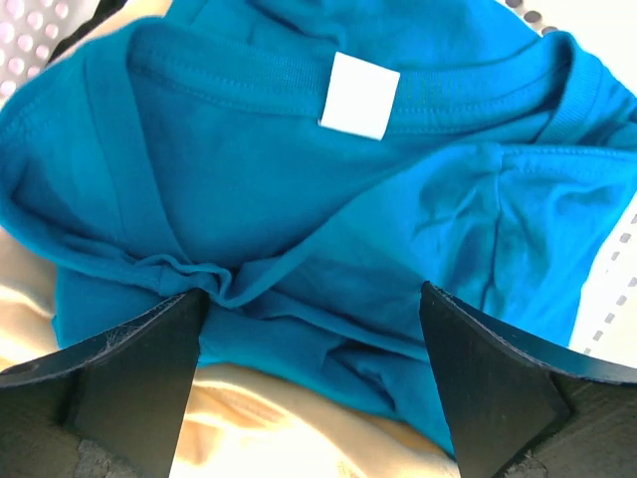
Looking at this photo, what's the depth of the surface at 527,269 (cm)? 14.5 cm
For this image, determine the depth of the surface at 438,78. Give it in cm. 14.2 cm
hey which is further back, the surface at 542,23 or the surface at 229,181 the surface at 542,23
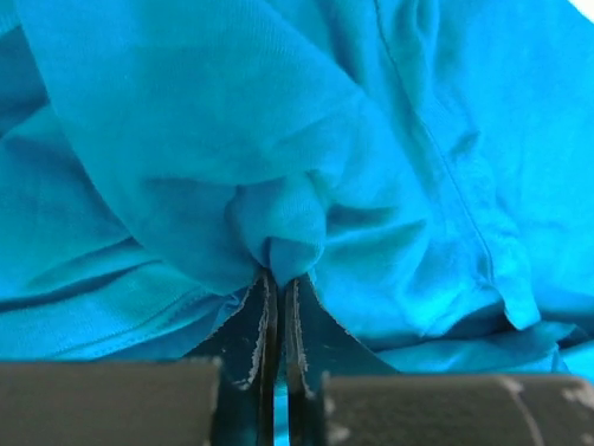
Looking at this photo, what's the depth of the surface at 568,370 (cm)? 19.4 cm
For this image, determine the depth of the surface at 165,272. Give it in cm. 14.4 cm
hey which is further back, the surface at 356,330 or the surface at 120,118 the surface at 356,330
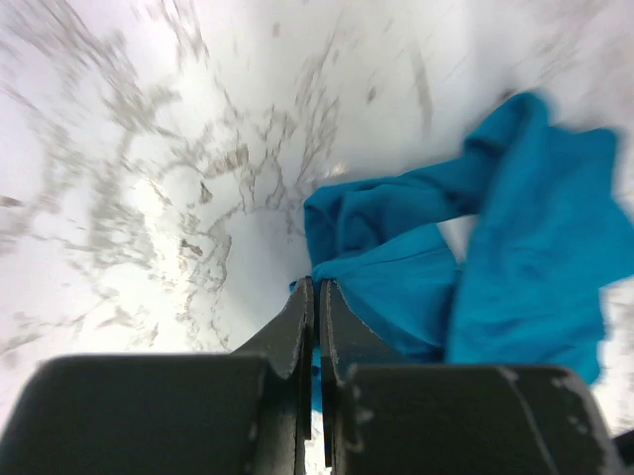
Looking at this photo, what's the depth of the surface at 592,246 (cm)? 19.9 cm
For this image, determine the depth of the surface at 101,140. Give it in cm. 18.9 cm
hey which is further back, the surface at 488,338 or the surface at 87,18 the surface at 488,338
